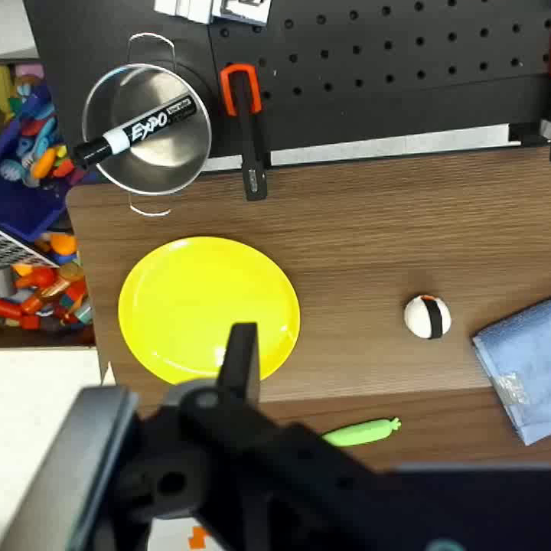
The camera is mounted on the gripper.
Suppose another picture is butted against this photo's right edge. Is the white ball at pixel (426, 307) nearer that shared border than the opposite edge?

yes

To slide the white ball at pixel (426, 307) toward the centre of the photo, which side of it should you push on, left or right?

right

